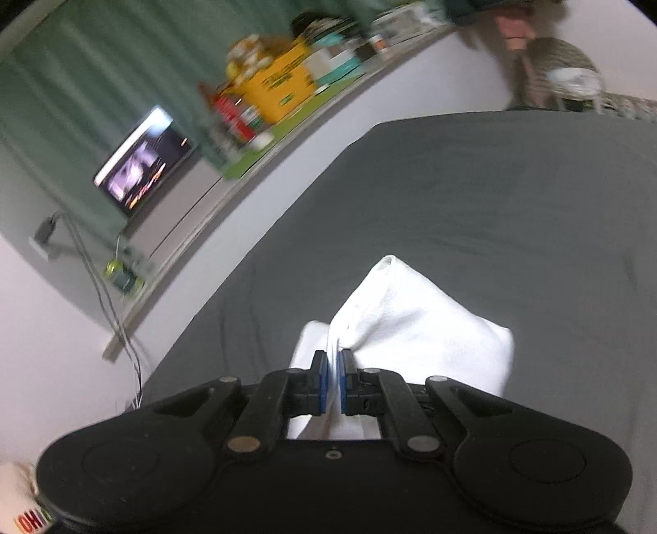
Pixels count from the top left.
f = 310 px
The image puts the spot at pixel [341, 76] at a depth of 104 cm.
The spot at pixel [365, 410] has a depth from the camera of 10 cm.
Between the spot at pixel [417, 105] and the spot at pixel [311, 249], the one that comes first in depth is the spot at pixel [311, 249].
A string stretched from the spot at pixel [178, 115] to the spot at pixel [341, 76] would measure 73 cm.
Taking depth into account, the spot at pixel [365, 410] and the spot at pixel [518, 145] are 53 cm apart.
Of the two, the spot at pixel [337, 164] and the spot at pixel [518, 145], the farther is the spot at pixel [337, 164].
The spot at pixel [178, 115] lies at roughly 108 cm from the camera.
The straight-line distance between the spot at pixel [311, 249] and the spot at pixel [337, 164] is 35 cm.
